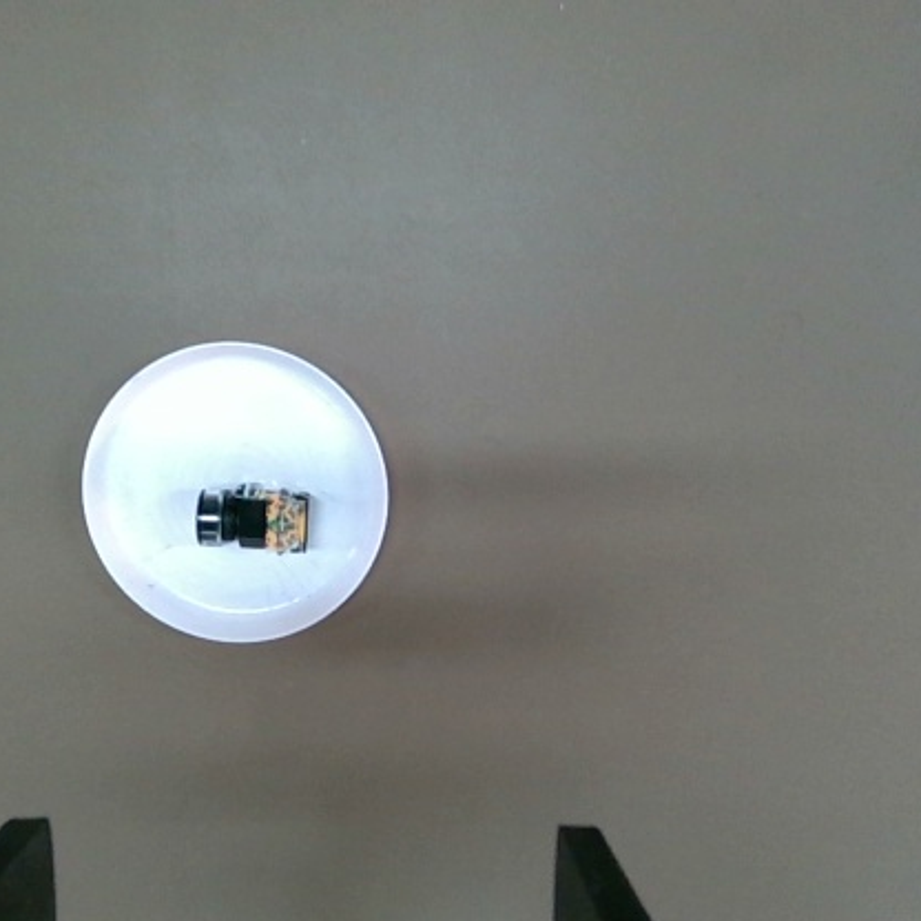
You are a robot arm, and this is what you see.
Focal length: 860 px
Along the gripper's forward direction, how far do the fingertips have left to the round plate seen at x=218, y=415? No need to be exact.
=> Roughly 37 cm.
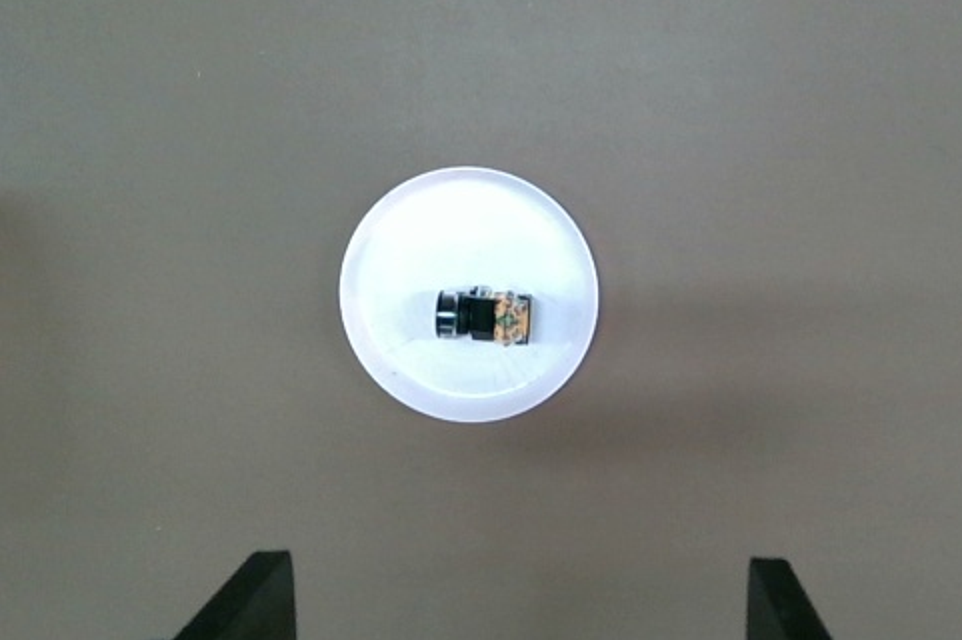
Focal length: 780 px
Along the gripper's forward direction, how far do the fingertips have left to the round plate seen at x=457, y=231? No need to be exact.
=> Roughly 41 cm.
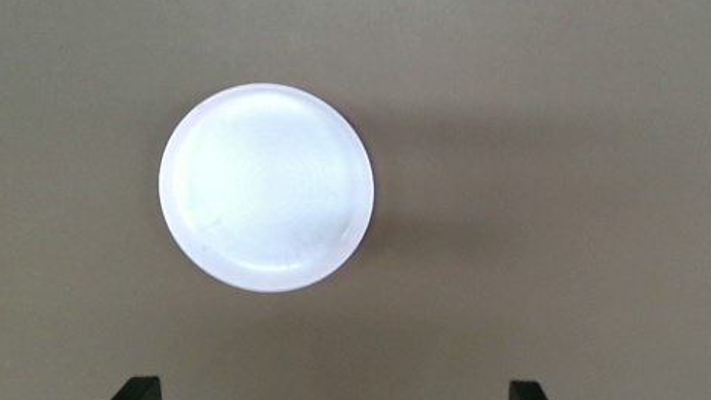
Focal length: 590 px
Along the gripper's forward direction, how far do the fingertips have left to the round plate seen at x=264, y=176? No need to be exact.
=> Roughly 36 cm.
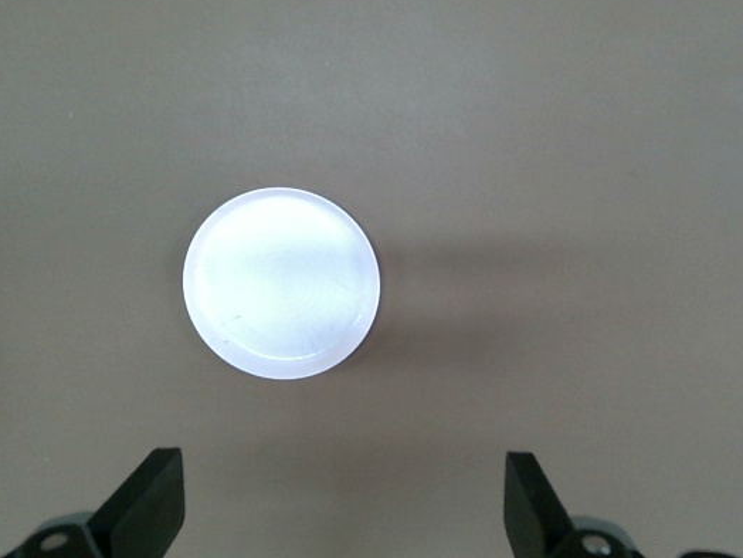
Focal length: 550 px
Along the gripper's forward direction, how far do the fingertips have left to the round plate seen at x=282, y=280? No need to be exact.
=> Roughly 37 cm.
